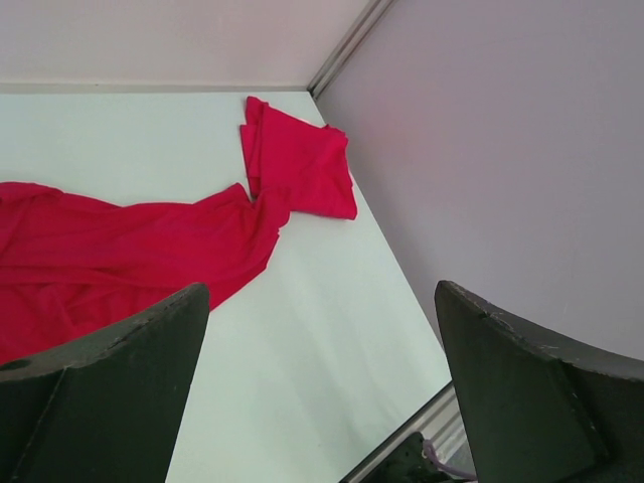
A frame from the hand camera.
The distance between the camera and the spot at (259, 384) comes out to 0.577 meters.
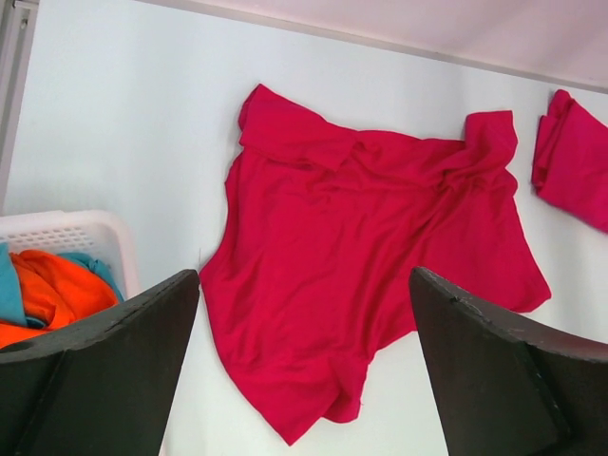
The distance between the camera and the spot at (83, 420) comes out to 0.073 meters.
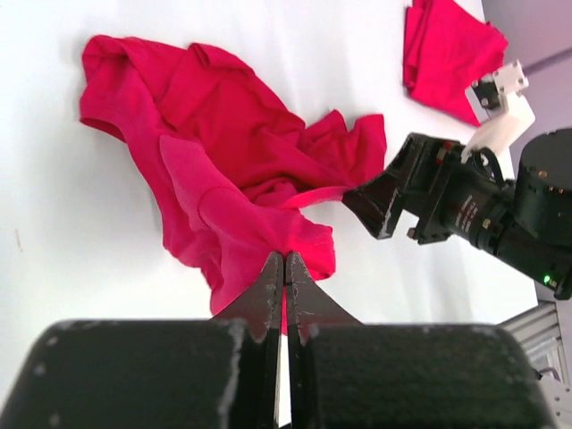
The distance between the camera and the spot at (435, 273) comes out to 0.619 meters.
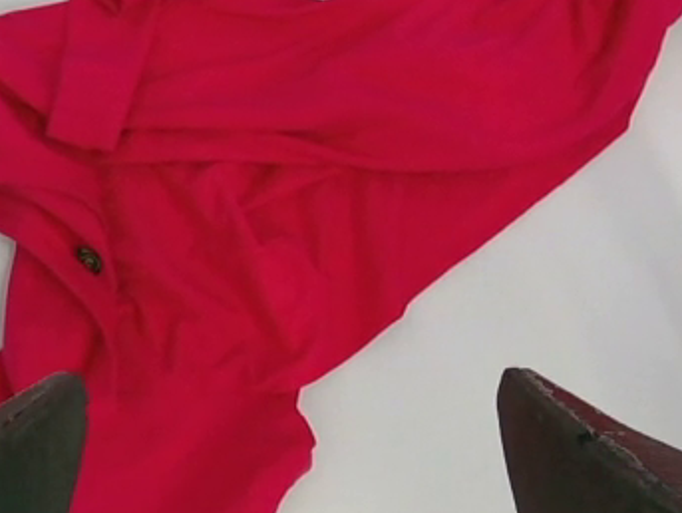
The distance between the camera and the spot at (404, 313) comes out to 0.503 meters.
